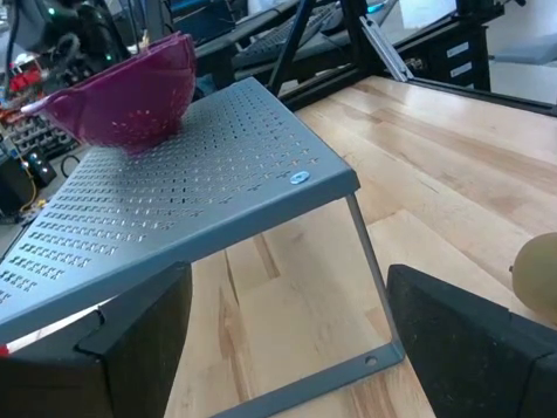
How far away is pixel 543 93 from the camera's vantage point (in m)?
0.484

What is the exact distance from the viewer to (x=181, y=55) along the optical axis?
0.286m

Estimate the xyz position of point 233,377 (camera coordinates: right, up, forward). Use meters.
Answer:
(-0.034, -0.124, 0.276)

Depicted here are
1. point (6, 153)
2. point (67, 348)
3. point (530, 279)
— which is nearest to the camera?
point (67, 348)

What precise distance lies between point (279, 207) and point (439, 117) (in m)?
0.413

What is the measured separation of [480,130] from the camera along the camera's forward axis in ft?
1.466

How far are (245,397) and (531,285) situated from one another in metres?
0.195

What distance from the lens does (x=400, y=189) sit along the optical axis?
1.324 feet

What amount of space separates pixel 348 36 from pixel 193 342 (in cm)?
69.2

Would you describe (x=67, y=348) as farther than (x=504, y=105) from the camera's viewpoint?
No

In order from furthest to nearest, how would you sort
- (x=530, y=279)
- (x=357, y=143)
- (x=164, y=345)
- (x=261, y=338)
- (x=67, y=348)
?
(x=357, y=143) → (x=261, y=338) → (x=530, y=279) → (x=164, y=345) → (x=67, y=348)

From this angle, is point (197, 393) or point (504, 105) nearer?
point (197, 393)

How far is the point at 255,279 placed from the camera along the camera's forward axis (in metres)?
0.358

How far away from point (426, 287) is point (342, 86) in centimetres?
71.6

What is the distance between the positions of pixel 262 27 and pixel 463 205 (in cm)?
76.5

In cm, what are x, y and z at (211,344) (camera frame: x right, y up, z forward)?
(-5.6, -11.2, 31.0)

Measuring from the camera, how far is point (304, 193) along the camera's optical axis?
0.163m

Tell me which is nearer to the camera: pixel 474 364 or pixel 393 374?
pixel 474 364

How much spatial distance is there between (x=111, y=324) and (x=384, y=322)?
0.242m

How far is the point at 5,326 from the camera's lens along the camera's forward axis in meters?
0.158

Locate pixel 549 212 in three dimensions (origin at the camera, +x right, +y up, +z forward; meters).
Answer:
(0.215, -0.003, 0.312)

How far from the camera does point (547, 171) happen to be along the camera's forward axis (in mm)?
353

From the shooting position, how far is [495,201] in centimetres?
34.2
